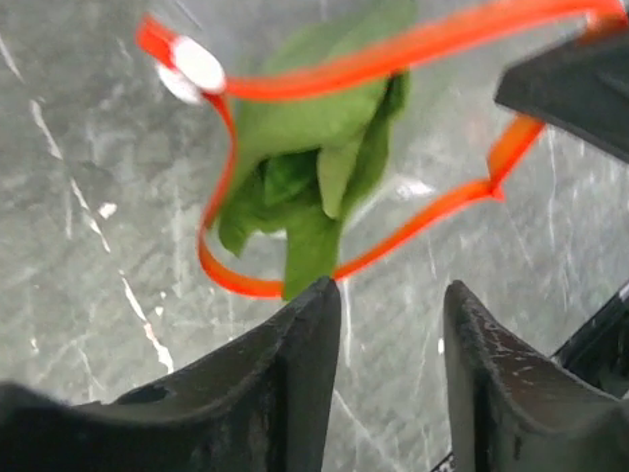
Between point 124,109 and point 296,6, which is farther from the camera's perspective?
point 296,6

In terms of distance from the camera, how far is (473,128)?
45.6 cm

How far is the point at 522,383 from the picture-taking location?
0.077 m

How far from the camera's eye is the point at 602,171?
0.533 metres

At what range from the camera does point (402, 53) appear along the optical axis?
171 mm

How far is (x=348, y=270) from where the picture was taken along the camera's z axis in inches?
15.30

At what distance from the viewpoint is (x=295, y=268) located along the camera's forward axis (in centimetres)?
27.2

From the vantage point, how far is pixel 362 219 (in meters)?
0.401

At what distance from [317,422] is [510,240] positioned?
38.5 centimetres

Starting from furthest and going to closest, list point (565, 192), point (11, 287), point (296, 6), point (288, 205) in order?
point (565, 192) > point (296, 6) > point (11, 287) > point (288, 205)

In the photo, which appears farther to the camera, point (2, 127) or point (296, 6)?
point (296, 6)

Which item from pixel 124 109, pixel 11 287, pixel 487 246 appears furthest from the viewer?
pixel 487 246

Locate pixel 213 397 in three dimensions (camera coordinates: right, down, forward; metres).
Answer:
(-0.012, 0.020, 0.077)

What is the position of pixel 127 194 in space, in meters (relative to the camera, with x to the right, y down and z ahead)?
(-0.099, -0.023, 0.333)

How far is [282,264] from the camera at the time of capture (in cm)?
37.1

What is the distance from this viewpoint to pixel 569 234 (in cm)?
50.3

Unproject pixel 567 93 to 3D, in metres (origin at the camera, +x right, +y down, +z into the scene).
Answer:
(0.087, -0.049, 0.188)

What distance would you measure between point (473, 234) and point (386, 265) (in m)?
0.088

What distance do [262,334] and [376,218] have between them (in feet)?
1.006

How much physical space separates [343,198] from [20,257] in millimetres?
163

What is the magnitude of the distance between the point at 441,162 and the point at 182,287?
0.698 ft

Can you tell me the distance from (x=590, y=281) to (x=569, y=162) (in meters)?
0.115

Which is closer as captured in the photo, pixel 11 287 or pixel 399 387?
pixel 11 287
